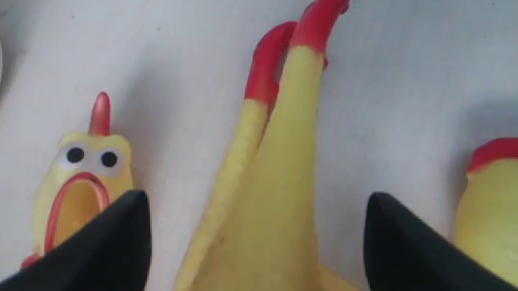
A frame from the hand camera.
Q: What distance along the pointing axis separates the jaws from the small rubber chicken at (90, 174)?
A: 3.3 centimeters
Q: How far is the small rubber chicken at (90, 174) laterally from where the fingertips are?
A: Left 5.6 centimeters
